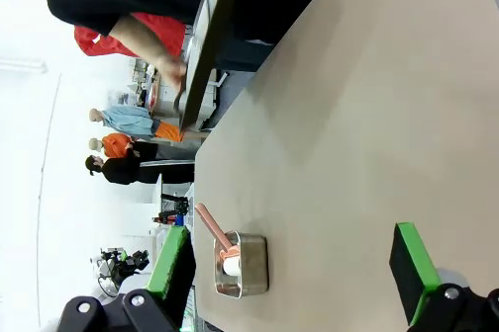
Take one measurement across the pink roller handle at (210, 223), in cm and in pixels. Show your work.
True span: about 10.9 cm
Edge pixels: (196, 203), (228, 248)
Span in pixels = sqrt((228 - 196)^2 + (248 - 203)^2) = 55 px
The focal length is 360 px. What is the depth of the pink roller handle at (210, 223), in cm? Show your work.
Depth = focal length * true span / span in pixels = 360 * 10.9 / 55 = 71.3 cm
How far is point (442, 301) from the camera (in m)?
0.087
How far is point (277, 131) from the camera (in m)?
0.644
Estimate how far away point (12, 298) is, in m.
3.038
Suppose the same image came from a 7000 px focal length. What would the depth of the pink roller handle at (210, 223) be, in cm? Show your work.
Depth = focal length * true span / span in pixels = 7000 * 10.9 / 55 = 1387.3 cm
